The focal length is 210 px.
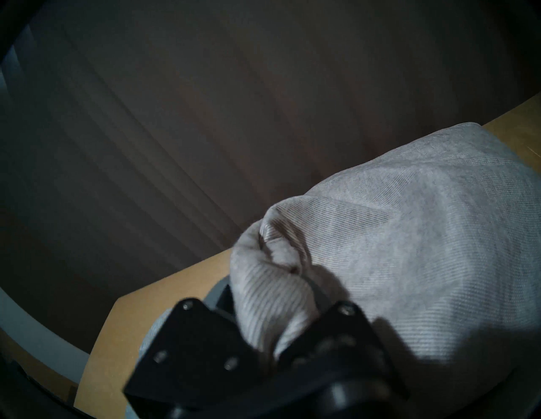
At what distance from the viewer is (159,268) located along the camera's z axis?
4.215ft

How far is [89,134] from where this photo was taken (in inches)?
30.08

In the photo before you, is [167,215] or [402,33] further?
[167,215]

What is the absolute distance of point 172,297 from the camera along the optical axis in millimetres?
341

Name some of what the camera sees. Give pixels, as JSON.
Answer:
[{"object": "beige pants", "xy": [410, 248]}]

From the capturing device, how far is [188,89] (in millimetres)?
660

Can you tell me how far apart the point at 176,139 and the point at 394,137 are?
2.667 ft

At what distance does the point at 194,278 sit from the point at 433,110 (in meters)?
0.88

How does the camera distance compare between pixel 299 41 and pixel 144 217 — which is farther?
pixel 144 217

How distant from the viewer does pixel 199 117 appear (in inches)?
28.16

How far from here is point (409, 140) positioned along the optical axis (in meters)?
0.69

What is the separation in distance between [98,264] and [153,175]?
104.4cm

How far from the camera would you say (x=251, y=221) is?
99.0 cm

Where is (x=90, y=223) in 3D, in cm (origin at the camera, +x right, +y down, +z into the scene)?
(-106.2, 9.2, 109.4)

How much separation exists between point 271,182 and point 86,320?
1.98 metres

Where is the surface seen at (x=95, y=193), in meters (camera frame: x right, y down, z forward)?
(-0.888, -0.076, 0.954)

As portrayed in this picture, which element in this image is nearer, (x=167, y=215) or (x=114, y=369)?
(x=114, y=369)

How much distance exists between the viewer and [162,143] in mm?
782
